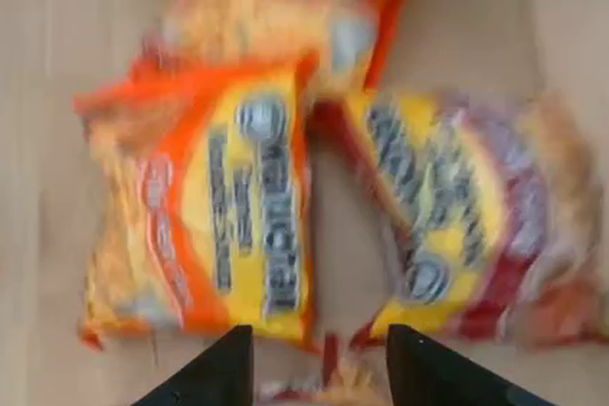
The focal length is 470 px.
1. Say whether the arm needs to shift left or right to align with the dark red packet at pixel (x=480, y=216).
right
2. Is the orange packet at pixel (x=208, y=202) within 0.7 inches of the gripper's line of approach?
no
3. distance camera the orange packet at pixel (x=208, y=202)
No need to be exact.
approximately 7 inches
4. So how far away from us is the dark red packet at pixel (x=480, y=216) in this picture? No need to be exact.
approximately 6 inches
